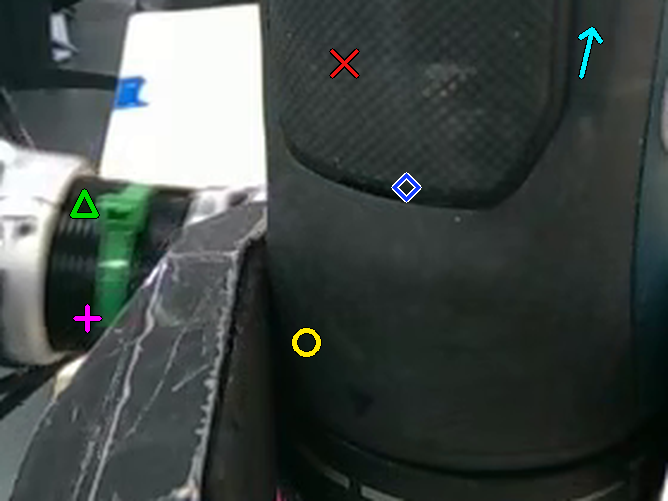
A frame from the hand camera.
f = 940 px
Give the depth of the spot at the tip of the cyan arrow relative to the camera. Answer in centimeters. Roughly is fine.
About 6 cm
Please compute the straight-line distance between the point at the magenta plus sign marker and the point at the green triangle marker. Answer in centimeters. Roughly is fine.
About 3 cm
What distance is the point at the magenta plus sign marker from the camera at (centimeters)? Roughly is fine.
About 30 cm
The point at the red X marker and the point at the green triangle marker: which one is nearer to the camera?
The point at the red X marker
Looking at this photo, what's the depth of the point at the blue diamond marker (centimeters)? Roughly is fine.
About 7 cm
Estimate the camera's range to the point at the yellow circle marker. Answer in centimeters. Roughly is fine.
About 8 cm
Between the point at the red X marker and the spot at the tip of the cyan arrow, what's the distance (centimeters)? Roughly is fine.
About 2 cm
